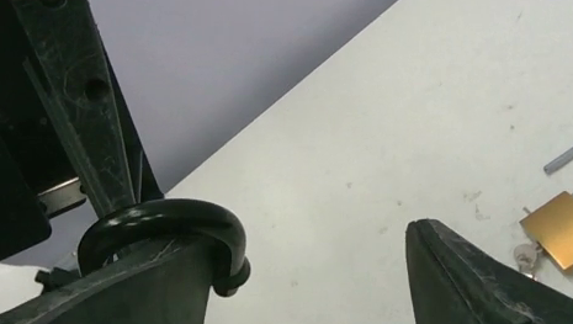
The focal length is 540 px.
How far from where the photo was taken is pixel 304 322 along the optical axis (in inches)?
19.82

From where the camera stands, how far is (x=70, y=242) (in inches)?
31.59

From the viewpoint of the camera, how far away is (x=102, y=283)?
0.096 metres

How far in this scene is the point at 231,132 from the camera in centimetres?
81.2

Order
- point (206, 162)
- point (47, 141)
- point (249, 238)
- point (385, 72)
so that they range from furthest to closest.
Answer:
point (206, 162) > point (385, 72) > point (249, 238) > point (47, 141)

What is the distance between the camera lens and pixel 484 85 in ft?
1.813

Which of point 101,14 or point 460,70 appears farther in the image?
point 101,14

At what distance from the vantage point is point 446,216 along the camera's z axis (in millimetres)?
484

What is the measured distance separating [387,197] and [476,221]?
100 millimetres

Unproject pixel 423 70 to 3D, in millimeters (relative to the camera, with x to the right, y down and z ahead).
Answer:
(162, -108, 624)

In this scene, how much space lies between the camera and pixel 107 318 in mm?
83

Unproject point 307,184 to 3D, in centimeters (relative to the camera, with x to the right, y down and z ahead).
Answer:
(2.5, 2.6, 61.7)

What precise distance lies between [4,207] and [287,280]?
1.224 ft

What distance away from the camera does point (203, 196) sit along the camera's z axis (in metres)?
0.723

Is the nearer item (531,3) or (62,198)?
(62,198)

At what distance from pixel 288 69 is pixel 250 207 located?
0.242 meters

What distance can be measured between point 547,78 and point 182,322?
0.492 m

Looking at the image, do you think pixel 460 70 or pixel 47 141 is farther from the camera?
pixel 460 70

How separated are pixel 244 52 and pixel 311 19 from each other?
0.106 metres

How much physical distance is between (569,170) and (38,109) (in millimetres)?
408

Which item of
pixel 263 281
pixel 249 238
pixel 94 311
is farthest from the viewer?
pixel 249 238

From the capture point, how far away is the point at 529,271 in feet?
1.326

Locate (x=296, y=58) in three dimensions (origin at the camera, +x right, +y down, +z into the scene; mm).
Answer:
(16, -151, 786)
